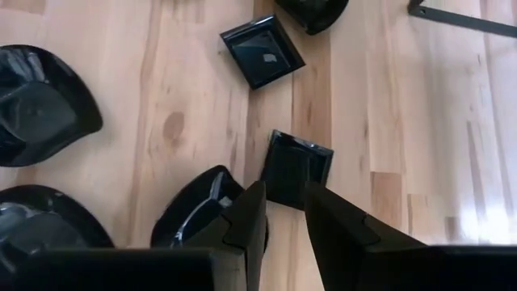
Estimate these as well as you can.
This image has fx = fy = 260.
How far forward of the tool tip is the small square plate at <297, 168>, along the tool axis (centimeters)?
12.1 cm
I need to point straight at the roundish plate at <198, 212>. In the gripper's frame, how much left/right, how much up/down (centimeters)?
6.2 cm left, then 6.6 cm down
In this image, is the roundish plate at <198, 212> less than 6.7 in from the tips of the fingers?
Yes
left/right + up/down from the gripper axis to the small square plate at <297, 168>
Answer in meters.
0.020 m right, then 0.047 m down
